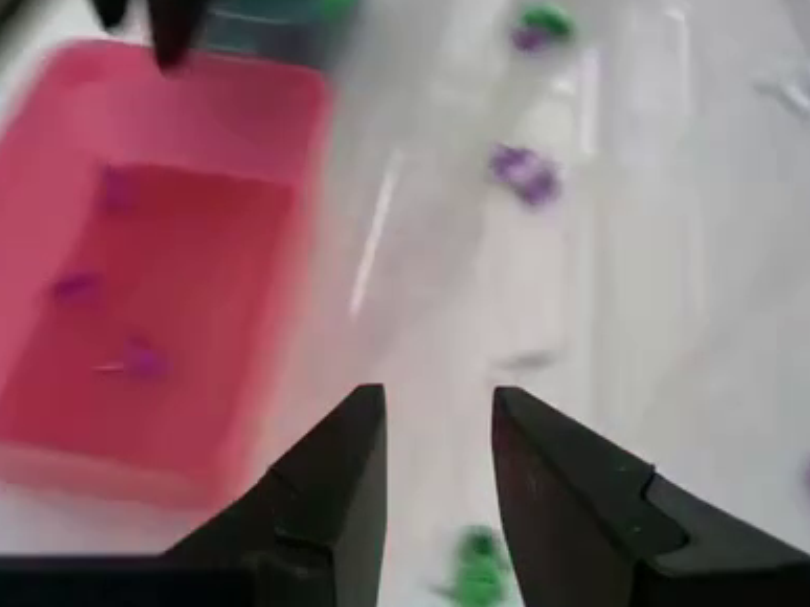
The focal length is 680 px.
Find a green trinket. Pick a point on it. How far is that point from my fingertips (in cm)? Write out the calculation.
Where the fingertips would meet: at (443, 415), depth ≈ 11.0 cm
Green trinket: at (478, 582), depth ≈ 24.0 cm
Ahead = object depth − fingertip depth = 24.0 − 11.0 = 13.0 cm
Right of the fingertips ≈ 2.5 cm
Down from the fingertips ≈ 8.2 cm
Total distance = √(ahead² + right² + down²) = √(13.0² + 2.5² + 8.2²) = 15.6 cm
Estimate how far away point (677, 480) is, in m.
0.270
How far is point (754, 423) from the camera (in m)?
0.285
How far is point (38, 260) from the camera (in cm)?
29.2
